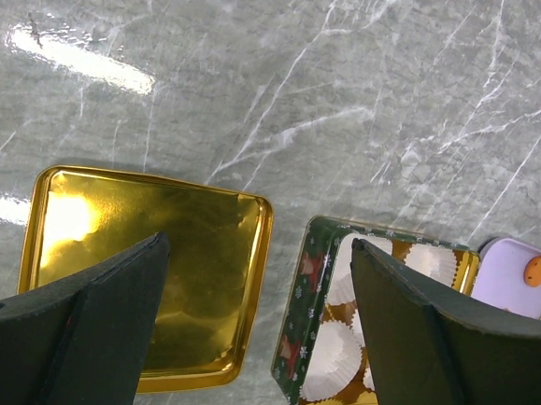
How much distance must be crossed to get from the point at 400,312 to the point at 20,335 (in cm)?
8.2

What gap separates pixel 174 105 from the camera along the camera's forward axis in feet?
0.913

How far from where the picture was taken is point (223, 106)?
29.2cm

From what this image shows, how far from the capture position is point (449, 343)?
0.218 feet

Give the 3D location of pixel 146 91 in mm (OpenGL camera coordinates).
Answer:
(-92, 82, -269)

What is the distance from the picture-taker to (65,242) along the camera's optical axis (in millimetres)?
265

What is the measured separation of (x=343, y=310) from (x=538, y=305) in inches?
13.34

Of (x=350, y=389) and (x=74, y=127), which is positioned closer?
(x=74, y=127)

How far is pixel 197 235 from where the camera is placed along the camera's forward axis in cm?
30.1

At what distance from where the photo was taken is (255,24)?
28.9cm

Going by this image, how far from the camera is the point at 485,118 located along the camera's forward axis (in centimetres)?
39.7

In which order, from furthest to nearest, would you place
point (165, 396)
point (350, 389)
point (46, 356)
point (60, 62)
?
point (350, 389) → point (165, 396) → point (60, 62) → point (46, 356)

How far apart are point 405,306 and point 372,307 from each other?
0.030 metres

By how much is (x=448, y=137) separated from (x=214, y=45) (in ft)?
0.850

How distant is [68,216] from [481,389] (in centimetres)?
27.1

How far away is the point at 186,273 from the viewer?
0.997 feet

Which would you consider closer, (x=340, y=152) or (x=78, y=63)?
(x=78, y=63)

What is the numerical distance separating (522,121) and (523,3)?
0.415 feet

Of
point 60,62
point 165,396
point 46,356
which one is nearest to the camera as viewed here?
point 46,356

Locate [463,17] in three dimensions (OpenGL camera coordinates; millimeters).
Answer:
(194, 186, -361)

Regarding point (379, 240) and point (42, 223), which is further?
point (379, 240)

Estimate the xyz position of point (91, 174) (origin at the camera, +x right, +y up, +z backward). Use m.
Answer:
(-0.129, 0.020, -0.262)

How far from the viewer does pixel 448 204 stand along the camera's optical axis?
0.400 meters
